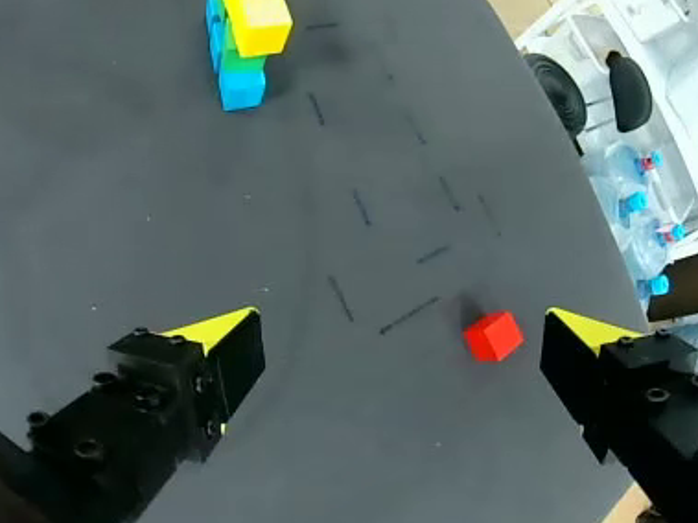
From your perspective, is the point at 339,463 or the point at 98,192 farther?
the point at 339,463

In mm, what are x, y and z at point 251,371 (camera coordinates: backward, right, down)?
(-112, -30, 34)

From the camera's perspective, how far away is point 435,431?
0.287m

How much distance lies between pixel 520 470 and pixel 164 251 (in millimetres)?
347

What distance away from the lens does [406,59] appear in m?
0.340

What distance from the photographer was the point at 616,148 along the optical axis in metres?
1.019

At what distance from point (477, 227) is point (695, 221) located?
146.5 centimetres

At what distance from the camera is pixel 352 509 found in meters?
0.256

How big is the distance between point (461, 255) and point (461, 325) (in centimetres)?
6.0

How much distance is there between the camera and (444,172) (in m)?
0.331

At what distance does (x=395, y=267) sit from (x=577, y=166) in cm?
27.5

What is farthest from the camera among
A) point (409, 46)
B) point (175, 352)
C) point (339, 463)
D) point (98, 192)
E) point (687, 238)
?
point (687, 238)

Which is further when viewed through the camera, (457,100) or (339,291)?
(457,100)

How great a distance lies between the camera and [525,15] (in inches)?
61.38

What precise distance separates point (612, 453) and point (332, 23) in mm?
380

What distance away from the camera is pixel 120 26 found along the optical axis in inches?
9.90

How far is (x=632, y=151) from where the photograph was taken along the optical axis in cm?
101.8

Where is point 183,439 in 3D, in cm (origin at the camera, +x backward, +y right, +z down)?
(-7.1, -3.6, 3.9)

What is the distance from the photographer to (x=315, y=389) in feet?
0.873

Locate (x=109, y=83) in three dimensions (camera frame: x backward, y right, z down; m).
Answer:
(-0.245, -0.199, -0.125)

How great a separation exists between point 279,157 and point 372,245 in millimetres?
98

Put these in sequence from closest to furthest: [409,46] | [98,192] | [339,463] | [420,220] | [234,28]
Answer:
[234,28]
[98,192]
[339,463]
[420,220]
[409,46]

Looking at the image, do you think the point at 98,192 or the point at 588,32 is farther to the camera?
the point at 588,32
